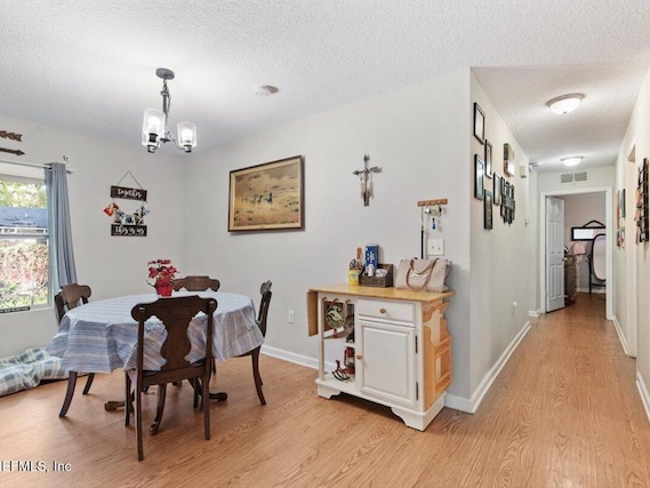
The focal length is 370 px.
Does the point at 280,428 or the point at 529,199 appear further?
the point at 529,199

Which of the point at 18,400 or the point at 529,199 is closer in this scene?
the point at 18,400

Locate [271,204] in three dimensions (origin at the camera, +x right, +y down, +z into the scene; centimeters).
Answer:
(-58, -42, 386)

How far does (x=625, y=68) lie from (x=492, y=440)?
8.76 feet

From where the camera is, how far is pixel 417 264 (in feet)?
8.91

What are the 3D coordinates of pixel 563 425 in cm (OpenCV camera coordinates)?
(153, 117, 242)

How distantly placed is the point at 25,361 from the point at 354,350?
308 centimetres

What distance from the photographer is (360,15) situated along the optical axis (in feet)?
6.53

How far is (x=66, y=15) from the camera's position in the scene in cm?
191

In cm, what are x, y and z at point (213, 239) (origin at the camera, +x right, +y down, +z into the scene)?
(-140, -6, 451)

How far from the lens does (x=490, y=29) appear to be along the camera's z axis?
213cm

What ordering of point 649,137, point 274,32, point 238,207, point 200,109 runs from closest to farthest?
1. point 274,32
2. point 649,137
3. point 200,109
4. point 238,207

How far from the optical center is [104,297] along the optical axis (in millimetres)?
4077

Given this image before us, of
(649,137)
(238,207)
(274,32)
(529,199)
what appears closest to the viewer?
(274,32)

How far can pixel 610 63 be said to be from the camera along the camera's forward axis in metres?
2.57

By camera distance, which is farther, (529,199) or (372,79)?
(529,199)

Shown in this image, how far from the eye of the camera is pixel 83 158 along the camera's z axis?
3915mm

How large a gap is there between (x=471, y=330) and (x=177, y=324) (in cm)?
200

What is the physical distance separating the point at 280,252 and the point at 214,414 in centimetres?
173

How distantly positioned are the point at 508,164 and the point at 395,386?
107 inches

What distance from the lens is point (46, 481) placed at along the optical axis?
178cm

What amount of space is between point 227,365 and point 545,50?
3584mm

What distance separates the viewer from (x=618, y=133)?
411cm
